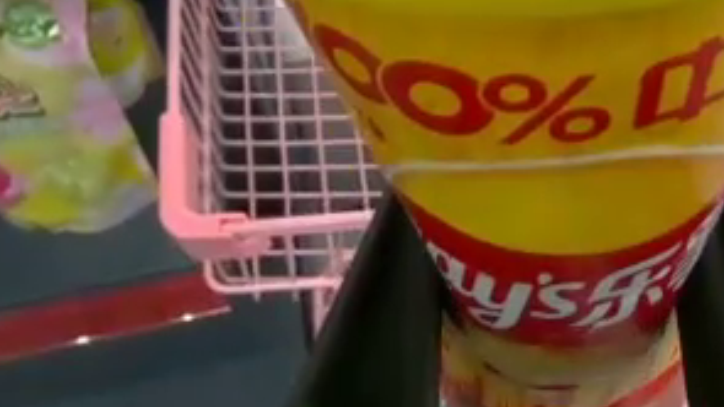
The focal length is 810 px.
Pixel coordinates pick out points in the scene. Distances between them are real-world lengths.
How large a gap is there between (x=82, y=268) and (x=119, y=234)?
3.7cm

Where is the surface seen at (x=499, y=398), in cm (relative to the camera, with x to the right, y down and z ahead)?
(2.0, 2.9, 11.6)

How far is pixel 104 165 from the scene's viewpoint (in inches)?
24.51

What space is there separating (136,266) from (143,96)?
0.491 ft

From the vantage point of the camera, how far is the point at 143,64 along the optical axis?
0.689 m

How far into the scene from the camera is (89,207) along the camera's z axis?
25.68 inches

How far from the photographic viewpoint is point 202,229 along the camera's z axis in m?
0.407

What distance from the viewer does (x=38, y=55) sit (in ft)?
1.782

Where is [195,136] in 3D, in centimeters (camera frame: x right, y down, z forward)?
(-9.3, -3.8, 47.4)

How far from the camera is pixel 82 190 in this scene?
63.7cm

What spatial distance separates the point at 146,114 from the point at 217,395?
1.445 ft

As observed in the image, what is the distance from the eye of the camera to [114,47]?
25.99 inches

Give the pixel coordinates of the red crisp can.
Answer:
(550, 140)

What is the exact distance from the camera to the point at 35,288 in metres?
0.656
